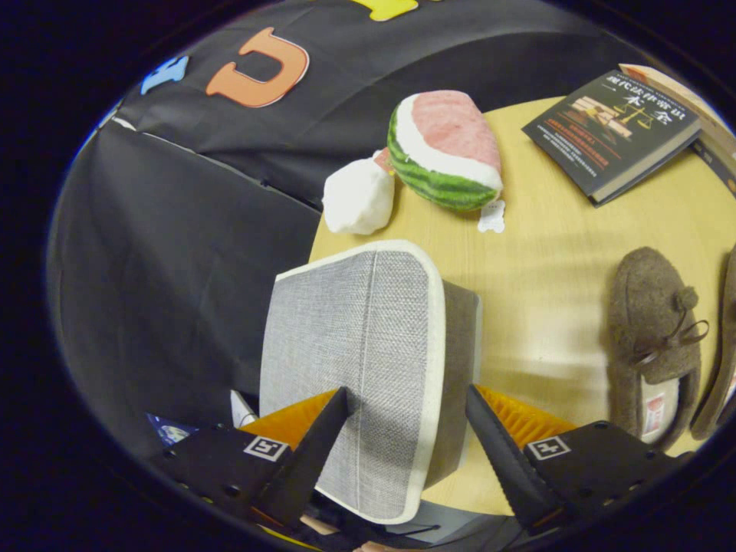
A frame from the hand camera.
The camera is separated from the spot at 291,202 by 98.0 cm.
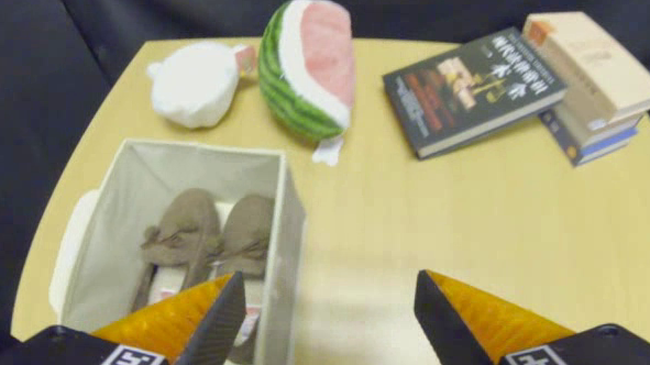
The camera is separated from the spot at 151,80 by 66.1 cm.
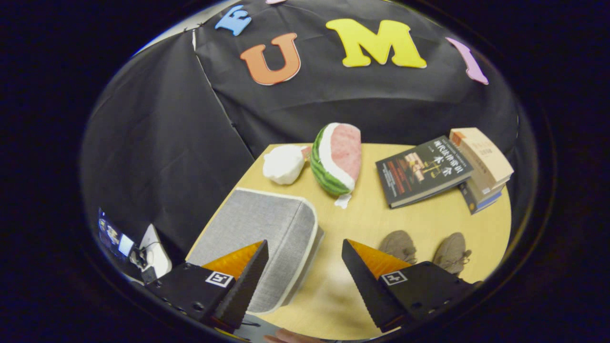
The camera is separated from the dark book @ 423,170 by 32.6 cm.
